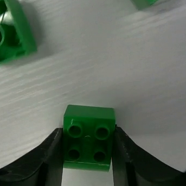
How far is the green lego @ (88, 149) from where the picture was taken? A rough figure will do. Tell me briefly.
Estimated at 13 centimetres.

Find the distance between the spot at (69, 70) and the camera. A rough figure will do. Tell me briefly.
Depth: 14 centimetres.

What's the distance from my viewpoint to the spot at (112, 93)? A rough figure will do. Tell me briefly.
14 centimetres.

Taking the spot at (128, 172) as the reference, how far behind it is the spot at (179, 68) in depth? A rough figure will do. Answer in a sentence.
Depth difference is 6 centimetres.

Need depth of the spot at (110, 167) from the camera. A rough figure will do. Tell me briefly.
15 centimetres or so.

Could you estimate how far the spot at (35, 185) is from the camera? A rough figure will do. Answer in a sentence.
The camera is 7 centimetres from the spot at (35, 185).

